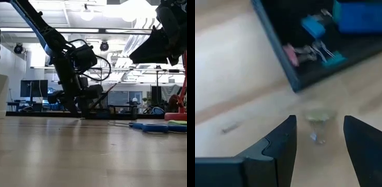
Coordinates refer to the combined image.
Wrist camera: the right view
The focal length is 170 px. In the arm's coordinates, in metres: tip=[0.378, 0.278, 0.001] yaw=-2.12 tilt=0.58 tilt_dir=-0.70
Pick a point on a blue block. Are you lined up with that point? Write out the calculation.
Blue block: pixel (369, 15)
Where the gripper would land: (321, 125)
Gap right in the picture ≈ 0.035 m
Gap up in the picture ≈ 0.080 m
Picture right, in the arm's axes = (cos(yaw), sin(yaw)) = (cos(-2.12), sin(-2.12)) = (-0.522, -0.853)
Picture up, in the arm's axes = (-sin(yaw), cos(yaw)) = (0.853, -0.522)
Move = gap right × picture right + gap up × picture up = 0.035 × (-0.522, -0.853) + 0.080 × (0.853, -0.522) = (0.050, -0.072) m
Goal = tip + move = (0.378, 0.278) + (0.050, -0.072) = (0.428, 0.206) m
Length of the move = √(0.050² + (-0.072)²) = 0.088 m
Lined up (within 0.02 m)? 0.088 ≥ 0.02, so no
